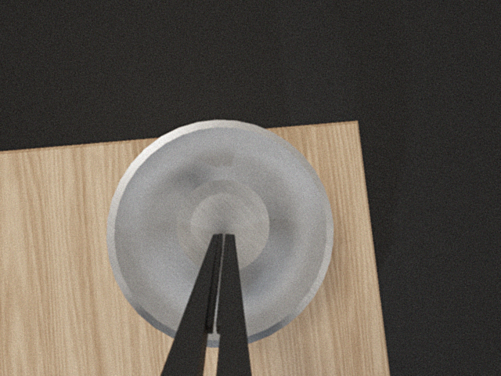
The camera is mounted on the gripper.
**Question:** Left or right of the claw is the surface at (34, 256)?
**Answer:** left

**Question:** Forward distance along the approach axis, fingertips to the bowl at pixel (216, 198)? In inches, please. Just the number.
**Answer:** 1.6

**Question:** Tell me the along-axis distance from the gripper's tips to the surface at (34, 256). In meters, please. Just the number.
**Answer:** 0.020

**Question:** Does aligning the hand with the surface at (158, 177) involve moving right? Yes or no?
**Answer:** No

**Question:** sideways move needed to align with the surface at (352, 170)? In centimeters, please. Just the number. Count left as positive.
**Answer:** -7.0

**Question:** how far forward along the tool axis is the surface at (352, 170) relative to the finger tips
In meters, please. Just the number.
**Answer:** 0.059

